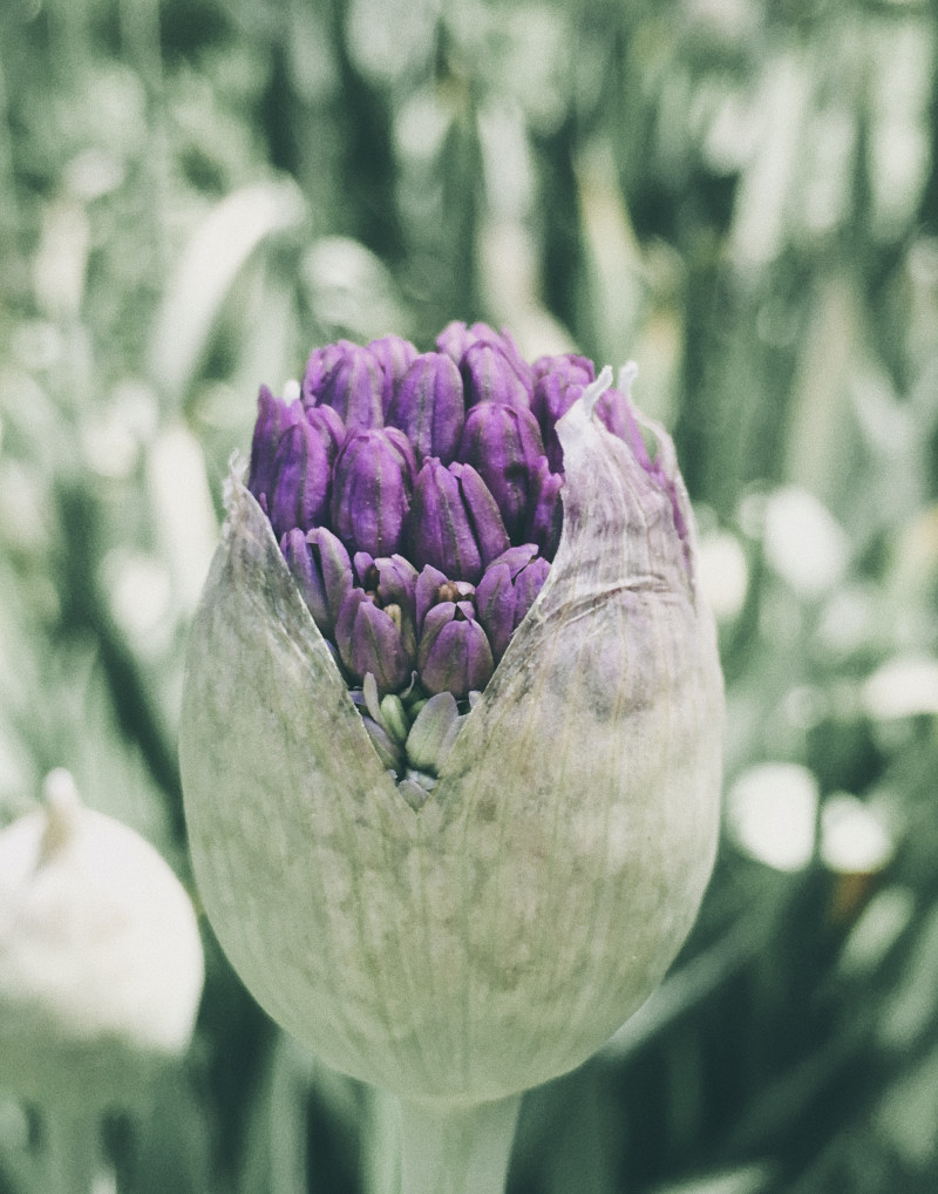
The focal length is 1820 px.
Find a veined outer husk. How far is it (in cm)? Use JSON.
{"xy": [505, 811], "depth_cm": 11.6}
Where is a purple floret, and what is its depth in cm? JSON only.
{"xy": [423, 502], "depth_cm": 12.0}
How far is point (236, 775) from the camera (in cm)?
11.9
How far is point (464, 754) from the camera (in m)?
0.115
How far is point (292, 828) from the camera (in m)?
0.118
